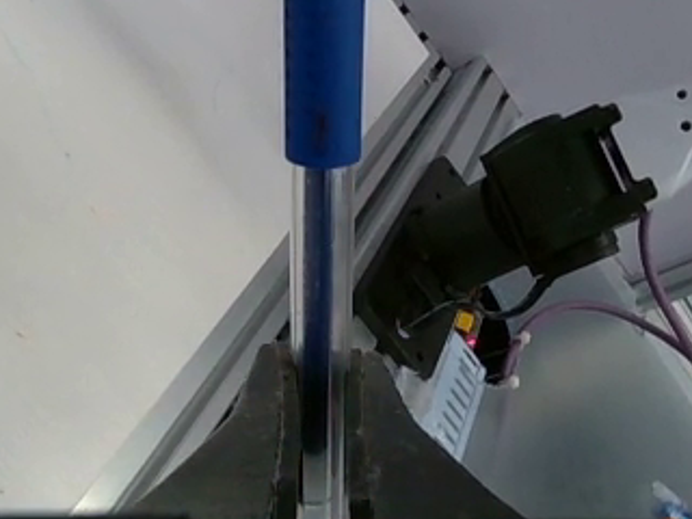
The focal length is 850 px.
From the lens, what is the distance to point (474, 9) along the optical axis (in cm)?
78.8

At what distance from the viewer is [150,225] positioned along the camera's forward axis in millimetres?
396

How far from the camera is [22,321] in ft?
1.065

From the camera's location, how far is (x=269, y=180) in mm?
481

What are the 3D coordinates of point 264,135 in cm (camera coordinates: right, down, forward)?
(-4.8, -7.3, 49.6)

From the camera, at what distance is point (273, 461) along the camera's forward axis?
95 mm

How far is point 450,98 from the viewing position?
730mm

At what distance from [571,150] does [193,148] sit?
0.684ft

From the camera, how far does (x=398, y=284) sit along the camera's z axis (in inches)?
20.47

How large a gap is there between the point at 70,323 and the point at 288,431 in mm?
255

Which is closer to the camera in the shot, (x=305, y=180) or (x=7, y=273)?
(x=305, y=180)

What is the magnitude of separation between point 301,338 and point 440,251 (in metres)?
0.415

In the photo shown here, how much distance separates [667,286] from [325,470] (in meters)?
0.799

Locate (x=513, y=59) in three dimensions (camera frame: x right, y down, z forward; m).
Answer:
(0.160, -0.191, 0.805)

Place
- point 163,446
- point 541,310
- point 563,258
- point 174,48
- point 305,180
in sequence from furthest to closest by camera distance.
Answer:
point 541,310, point 563,258, point 174,48, point 163,446, point 305,180

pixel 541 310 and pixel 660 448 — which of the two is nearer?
pixel 541 310

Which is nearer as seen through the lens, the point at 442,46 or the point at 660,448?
the point at 660,448

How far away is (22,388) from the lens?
31.3cm

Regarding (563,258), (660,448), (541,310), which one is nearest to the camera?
(563,258)

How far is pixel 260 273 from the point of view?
44.4 cm

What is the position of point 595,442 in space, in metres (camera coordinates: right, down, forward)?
(0.199, 0.145, 0.668)

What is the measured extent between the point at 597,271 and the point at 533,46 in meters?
0.223
